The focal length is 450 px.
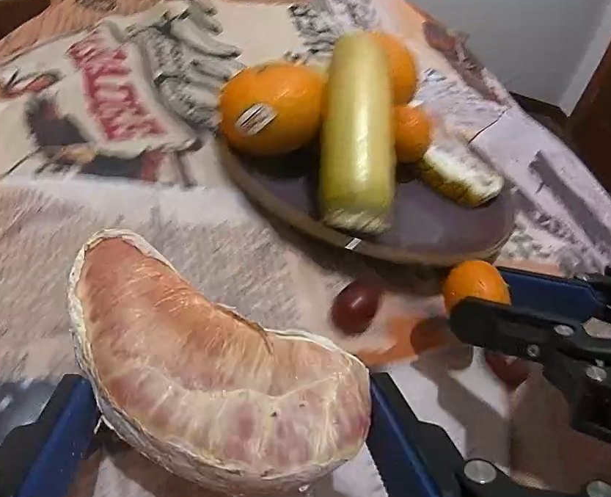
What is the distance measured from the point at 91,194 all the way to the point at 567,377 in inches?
8.36

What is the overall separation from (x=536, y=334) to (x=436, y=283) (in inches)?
3.86

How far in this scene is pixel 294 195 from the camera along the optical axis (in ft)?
0.80

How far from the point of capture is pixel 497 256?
0.26 meters

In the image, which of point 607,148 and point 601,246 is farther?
point 607,148

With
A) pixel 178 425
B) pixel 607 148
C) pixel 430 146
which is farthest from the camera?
pixel 607 148

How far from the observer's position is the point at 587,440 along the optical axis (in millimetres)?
185

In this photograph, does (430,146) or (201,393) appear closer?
(201,393)

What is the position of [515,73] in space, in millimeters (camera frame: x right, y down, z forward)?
(1051, -839, 1919)

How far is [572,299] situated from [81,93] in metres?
0.30

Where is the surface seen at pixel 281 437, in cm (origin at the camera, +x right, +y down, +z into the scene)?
(-0.4, 4.2, 9.4)

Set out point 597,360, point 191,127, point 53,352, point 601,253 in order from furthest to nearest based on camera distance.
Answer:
point 601,253 > point 191,127 > point 53,352 > point 597,360

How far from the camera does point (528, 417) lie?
188mm

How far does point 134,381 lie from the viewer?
9.7cm

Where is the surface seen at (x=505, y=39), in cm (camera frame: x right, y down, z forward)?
(93.9, -93.1, 174.4)

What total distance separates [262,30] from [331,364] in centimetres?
40.0

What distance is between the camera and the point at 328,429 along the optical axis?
9.9cm

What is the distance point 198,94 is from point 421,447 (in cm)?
29.1

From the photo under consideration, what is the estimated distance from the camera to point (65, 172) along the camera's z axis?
200mm

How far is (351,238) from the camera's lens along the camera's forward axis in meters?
0.21

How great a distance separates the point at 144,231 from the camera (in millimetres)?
201

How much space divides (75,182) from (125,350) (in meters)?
0.13

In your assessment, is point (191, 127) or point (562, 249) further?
point (562, 249)
